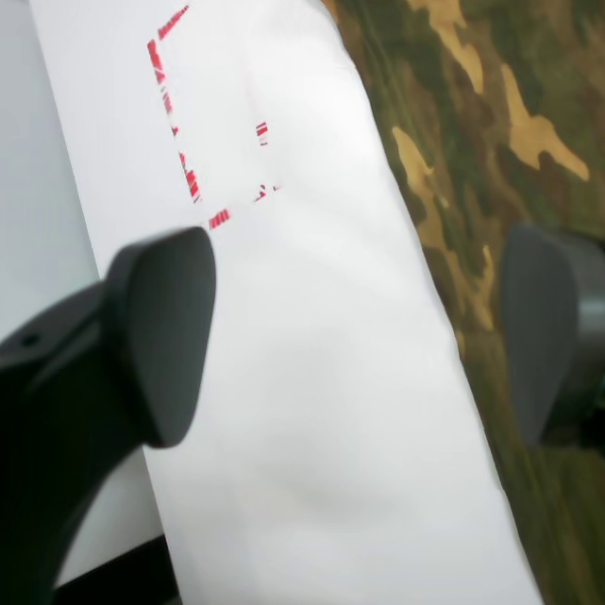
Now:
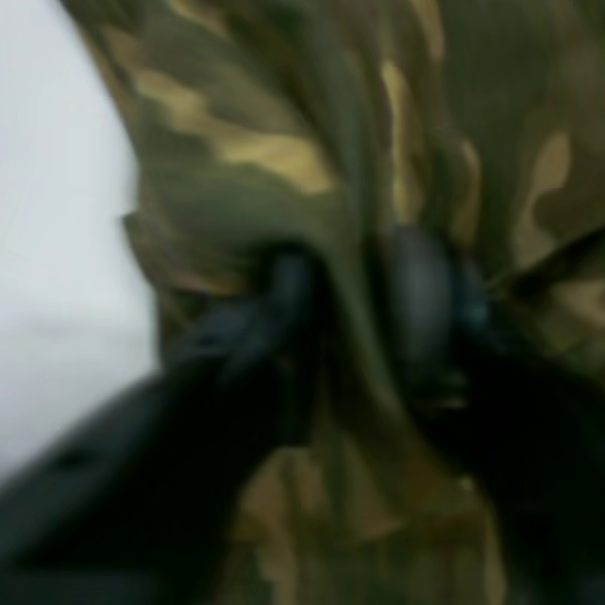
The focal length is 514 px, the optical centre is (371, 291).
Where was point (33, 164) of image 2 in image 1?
[335, 397]
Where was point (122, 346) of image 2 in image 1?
[385, 521]
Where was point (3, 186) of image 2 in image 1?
[312, 406]
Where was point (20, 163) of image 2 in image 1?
[326, 395]
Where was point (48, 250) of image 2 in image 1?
[339, 450]
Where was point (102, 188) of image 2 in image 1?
[383, 420]
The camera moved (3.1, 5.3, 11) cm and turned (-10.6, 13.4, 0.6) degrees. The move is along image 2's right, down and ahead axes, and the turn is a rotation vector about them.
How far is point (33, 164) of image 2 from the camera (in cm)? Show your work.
Same point in image 1: (335, 397)
Lens distortion: small
Without the rotation = (335, 397) rotated by (10.6, -13.4, -0.6) degrees = (212, 304)
Parallax in x = 212 - 33 = 179 px
Pixels from centre = 212 - 371 = -159 px
Depth = (focal length × move right - pixels from centre × move ahead) / parallax = (514 × 3.1 - (-159) × 11) / 179 = (1593.4 - (-1749)) / 179 = 3342.4 / 179 = 18.7 cm
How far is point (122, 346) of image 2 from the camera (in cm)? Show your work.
Same point in image 1: (385, 521)
Lens distortion: small
Without the rotation = (385, 521) rotated by (10.6, -13.4, -0.6) degrees = (268, 418)
Parallax in x = 268 - 122 = 146 px
Pixels from centre = 268 - 371 = -103 px
Depth = (focal length × move right - pixels from centre × move ahead) / parallax = (514 × 3.1 - (-103) × 11) / 146 = (1593.4 - (-1133)) / 146 = 2726.4 / 146 = 18.7 cm
